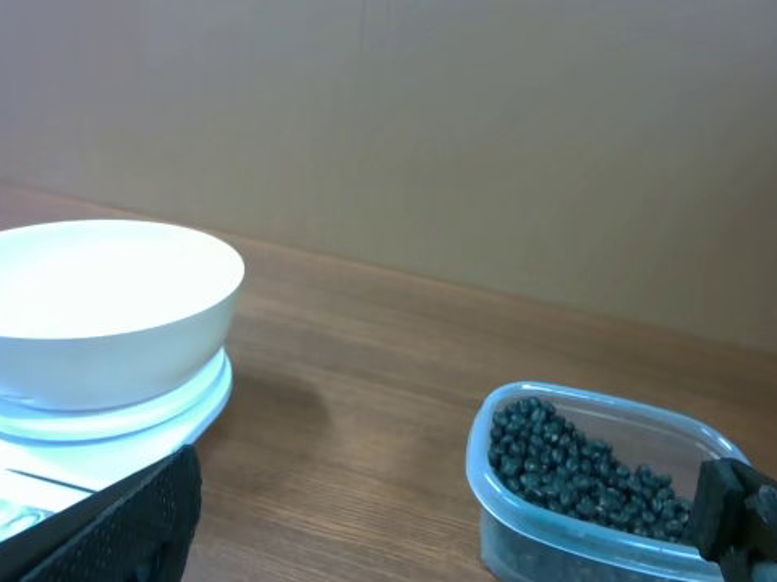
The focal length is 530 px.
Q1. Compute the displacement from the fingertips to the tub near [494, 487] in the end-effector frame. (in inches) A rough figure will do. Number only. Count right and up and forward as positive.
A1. +1, -5, +5

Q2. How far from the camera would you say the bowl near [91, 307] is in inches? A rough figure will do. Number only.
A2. 15

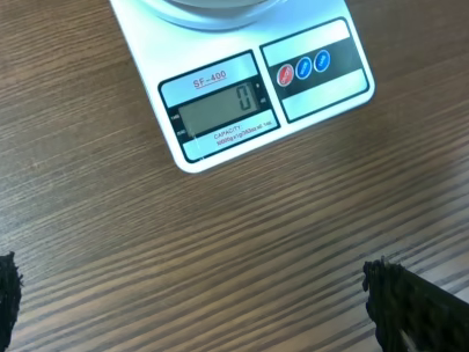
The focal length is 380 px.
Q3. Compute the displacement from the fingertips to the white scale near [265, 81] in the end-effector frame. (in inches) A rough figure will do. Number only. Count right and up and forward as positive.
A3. +2, +0, +7

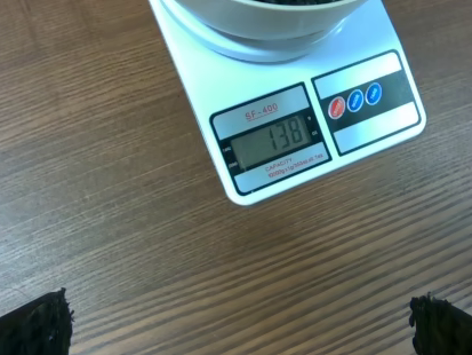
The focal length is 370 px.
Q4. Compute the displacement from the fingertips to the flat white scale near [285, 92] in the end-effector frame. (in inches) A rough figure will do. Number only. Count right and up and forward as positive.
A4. +1, +1, +7

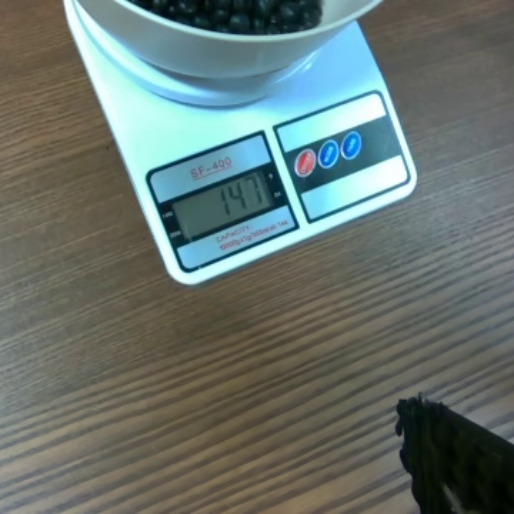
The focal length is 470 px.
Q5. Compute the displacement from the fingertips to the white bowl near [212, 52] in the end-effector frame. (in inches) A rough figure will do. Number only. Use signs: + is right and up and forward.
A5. +0, +3, +5

